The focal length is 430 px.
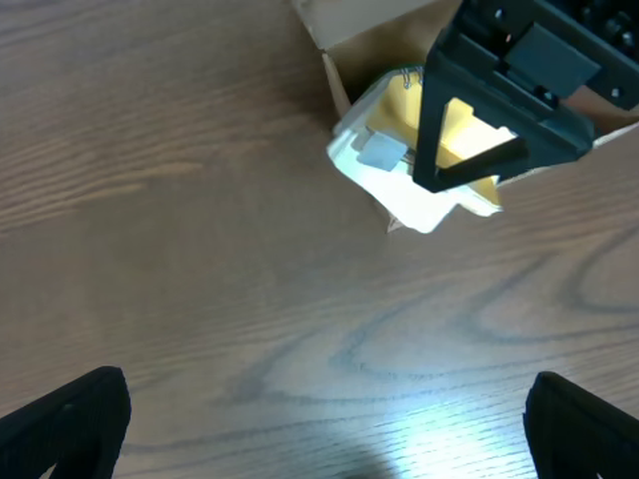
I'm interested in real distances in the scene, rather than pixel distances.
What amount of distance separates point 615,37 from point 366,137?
10.9cm

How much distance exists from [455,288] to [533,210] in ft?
0.322

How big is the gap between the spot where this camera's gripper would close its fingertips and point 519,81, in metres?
0.118

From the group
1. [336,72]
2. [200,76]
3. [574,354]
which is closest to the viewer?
[336,72]

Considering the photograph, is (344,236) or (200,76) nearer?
(344,236)

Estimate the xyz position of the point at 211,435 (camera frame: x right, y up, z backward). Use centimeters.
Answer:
(-10.1, -18.3, -40.1)

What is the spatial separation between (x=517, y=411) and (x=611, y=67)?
329 mm

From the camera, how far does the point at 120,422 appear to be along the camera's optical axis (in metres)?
0.097

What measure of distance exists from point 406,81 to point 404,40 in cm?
12.8

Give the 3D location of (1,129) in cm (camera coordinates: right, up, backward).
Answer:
(-33.3, 11.5, -45.2)

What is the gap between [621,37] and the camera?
130 mm

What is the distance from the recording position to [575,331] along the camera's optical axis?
0.373m

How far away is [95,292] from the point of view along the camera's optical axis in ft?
1.395

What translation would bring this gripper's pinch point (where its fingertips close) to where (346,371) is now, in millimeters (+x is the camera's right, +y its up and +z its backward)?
(25, -86, -297)

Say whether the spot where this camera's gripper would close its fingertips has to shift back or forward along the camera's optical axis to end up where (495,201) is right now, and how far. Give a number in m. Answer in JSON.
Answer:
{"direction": "forward", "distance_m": 0.118}

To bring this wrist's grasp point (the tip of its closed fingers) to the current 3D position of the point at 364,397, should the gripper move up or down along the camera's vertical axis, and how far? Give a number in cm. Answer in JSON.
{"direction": "down", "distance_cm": 10.8}

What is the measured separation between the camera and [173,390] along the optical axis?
408 millimetres

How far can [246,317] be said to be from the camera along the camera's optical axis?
40.6 centimetres

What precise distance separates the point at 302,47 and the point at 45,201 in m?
0.302

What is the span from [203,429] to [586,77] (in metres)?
0.401

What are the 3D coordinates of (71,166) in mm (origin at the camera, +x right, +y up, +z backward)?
(-253, 74, -439)

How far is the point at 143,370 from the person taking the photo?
413 millimetres

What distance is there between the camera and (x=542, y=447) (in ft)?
0.287

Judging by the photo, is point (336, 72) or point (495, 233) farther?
point (495, 233)

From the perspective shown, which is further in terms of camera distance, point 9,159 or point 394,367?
point 9,159

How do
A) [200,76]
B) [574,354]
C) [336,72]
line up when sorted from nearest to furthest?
[336,72] → [574,354] → [200,76]

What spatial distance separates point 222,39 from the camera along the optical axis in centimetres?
43.2
